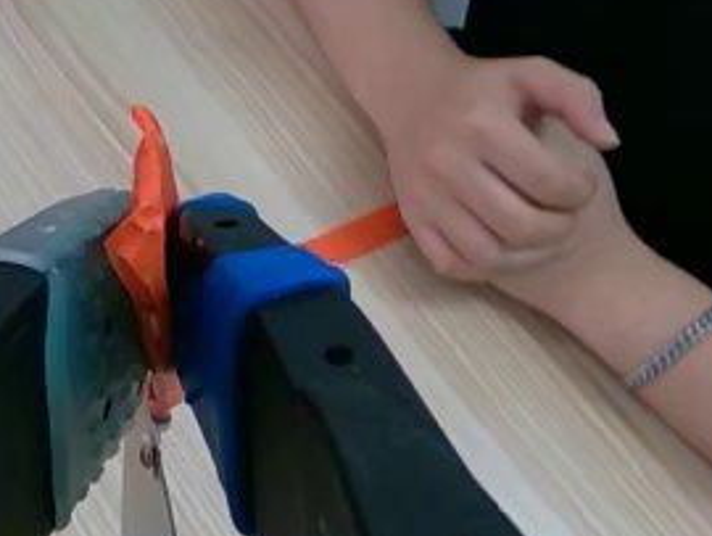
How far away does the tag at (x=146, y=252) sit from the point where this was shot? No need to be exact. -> 5 inches
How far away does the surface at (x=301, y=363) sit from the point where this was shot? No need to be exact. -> 4 inches
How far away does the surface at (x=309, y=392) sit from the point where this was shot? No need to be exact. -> 3 inches
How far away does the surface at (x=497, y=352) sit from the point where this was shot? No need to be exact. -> 20 inches
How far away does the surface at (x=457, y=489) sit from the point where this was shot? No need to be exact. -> 3 inches
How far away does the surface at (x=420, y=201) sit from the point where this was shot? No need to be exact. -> 20 inches
